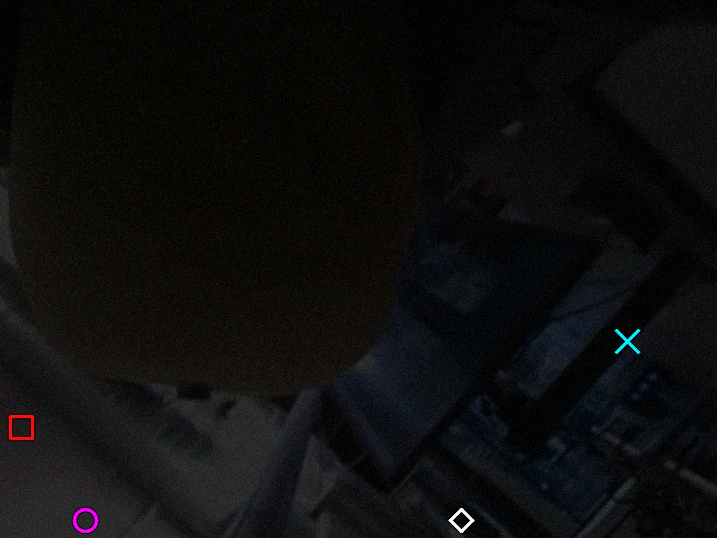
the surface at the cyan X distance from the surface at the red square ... 3374 mm
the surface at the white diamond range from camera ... 5438 mm
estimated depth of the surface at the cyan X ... 1125 mm
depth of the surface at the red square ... 3634 mm
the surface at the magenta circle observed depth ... 3350 mm
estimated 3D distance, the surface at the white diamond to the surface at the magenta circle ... 3005 mm
